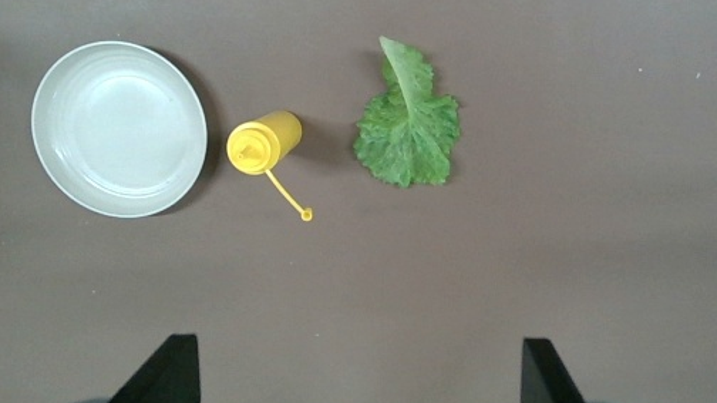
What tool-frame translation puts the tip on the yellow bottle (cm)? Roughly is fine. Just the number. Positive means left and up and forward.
(+11, +3, +33)
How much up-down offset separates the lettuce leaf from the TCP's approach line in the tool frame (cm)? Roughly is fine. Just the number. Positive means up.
+4
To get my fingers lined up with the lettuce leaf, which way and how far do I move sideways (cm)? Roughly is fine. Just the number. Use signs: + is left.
-2
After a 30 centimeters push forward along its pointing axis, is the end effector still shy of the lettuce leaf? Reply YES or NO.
YES.
